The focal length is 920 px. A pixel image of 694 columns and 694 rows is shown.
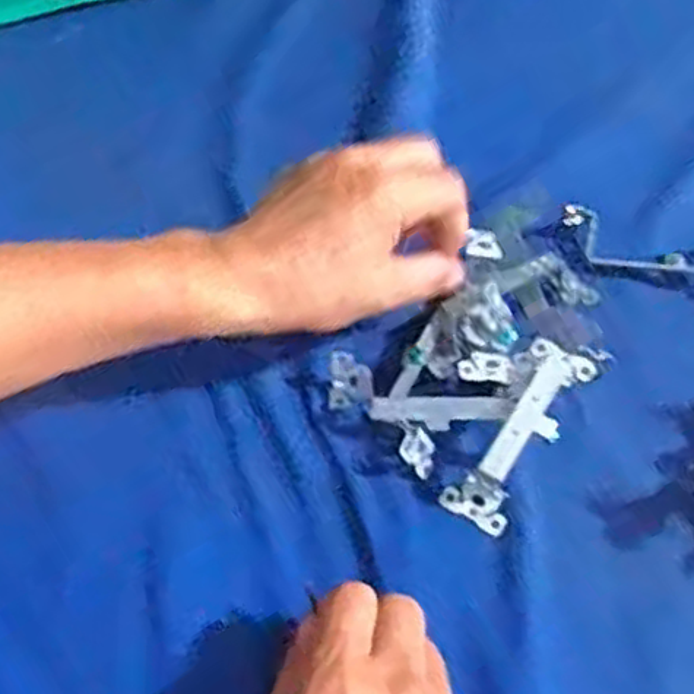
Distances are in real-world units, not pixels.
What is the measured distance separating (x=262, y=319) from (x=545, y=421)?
146 mm

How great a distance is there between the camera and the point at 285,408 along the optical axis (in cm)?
48.7

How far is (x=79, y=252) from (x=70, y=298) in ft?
0.082

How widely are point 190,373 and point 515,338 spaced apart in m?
0.174

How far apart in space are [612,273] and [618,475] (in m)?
0.128

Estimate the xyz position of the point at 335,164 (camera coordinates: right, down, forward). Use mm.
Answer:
(-6, -86, 439)

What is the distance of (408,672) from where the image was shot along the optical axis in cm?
34.6

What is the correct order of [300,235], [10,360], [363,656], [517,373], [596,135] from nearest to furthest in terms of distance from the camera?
[363,656], [10,360], [300,235], [517,373], [596,135]

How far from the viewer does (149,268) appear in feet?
1.325

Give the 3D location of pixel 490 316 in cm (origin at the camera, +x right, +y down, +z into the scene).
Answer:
(7.6, -1.6, 49.7)

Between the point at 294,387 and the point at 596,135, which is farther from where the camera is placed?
the point at 596,135

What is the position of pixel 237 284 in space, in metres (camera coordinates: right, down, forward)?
(-0.049, -0.028, 0.412)

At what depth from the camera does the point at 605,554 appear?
0.455 metres

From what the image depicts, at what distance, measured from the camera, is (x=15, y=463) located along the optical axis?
45.3 centimetres

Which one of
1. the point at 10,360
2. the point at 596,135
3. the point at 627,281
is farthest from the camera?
the point at 596,135

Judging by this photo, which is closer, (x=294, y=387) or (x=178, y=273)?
(x=178, y=273)

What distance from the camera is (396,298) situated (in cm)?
44.7

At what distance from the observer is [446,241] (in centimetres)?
47.0

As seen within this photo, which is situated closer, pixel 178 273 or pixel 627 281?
pixel 178 273

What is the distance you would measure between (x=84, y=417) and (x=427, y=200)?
0.206 metres

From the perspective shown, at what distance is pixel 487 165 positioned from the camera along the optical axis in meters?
0.612

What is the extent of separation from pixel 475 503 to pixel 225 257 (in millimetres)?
175

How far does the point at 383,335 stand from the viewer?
512 millimetres
